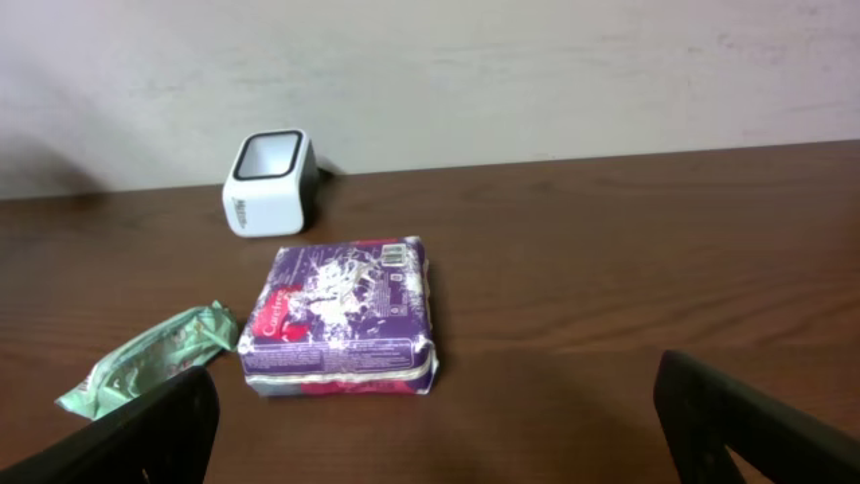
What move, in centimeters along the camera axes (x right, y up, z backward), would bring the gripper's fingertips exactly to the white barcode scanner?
[-16.4, 9.9, -37.4]
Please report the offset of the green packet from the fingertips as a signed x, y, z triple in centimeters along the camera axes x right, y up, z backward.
[-18.5, -4.3, -24.0]
